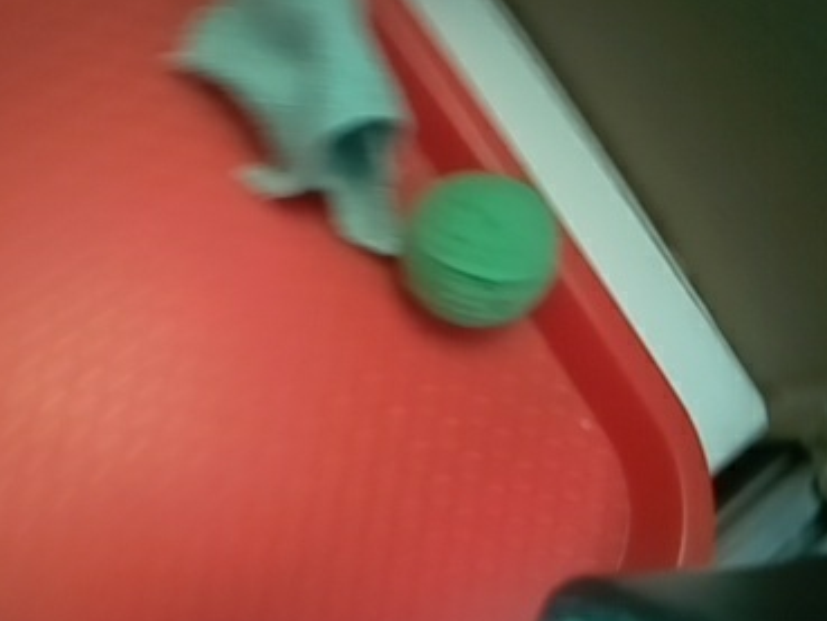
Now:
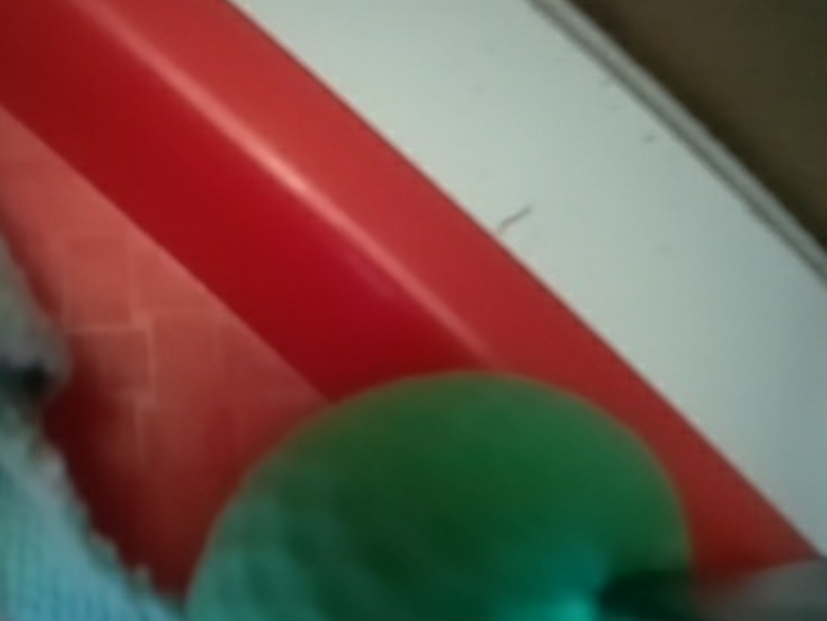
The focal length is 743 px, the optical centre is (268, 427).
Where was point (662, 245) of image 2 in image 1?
[583, 198]
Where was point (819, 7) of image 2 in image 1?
[650, 120]
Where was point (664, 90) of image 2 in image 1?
[599, 143]
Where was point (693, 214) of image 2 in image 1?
[599, 190]
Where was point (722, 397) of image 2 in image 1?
[593, 257]
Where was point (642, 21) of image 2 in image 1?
[595, 114]
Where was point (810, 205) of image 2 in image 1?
[645, 198]
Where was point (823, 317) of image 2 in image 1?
[642, 242]
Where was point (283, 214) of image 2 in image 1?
[462, 138]
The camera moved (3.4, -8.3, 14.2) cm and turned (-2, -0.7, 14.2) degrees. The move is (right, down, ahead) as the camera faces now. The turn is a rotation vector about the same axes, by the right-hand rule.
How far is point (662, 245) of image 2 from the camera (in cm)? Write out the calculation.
In image 1: (583, 198)
Lens distortion: too large to triangulate
Depth by eye ≈ 8.9 cm
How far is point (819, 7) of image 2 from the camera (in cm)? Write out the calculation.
In image 1: (650, 120)
Lens distortion: too large to triangulate
Depth by eye ≈ 7.0 cm
